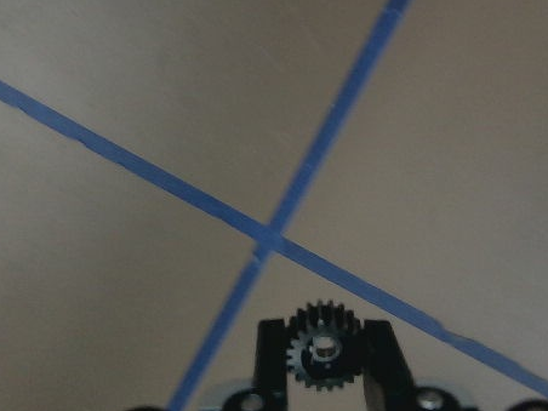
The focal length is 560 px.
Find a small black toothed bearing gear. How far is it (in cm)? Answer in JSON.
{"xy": [324, 349], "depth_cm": 15.2}
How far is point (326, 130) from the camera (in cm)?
29.7
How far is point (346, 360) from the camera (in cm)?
15.1
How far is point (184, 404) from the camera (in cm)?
34.2
